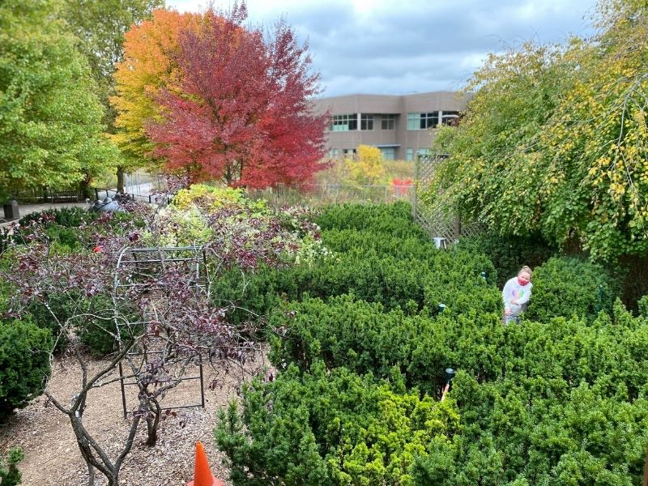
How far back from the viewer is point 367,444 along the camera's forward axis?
3.03 m

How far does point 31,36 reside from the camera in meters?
4.16

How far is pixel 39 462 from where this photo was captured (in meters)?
4.11

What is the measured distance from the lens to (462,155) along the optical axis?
348 inches

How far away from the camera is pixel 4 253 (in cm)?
731

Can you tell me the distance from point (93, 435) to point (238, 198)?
572 centimetres

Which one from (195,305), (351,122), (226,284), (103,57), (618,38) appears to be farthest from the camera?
(351,122)

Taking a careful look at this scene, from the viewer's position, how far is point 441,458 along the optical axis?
257cm

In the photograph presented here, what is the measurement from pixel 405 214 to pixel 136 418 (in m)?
8.85

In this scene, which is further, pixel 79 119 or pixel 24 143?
pixel 79 119

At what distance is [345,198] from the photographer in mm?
18531

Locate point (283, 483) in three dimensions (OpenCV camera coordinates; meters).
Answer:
(-0.28, 1.65, 3.05)

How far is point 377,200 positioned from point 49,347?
15781 mm

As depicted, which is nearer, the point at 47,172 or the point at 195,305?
the point at 195,305

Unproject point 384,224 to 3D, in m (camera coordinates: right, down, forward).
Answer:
(1.32, -0.40, 9.71)

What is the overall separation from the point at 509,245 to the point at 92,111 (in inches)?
404

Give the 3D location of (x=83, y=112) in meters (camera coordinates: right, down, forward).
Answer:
(-5.79, -3.14, 10.70)

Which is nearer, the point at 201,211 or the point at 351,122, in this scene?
the point at 201,211

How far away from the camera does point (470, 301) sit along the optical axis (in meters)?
5.14

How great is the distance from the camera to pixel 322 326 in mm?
4402

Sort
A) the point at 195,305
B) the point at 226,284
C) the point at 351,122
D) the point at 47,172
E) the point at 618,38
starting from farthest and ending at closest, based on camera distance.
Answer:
the point at 351,122 > the point at 47,172 > the point at 618,38 > the point at 226,284 > the point at 195,305

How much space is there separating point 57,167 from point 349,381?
30.3 feet

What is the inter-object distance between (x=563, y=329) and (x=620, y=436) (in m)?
1.82
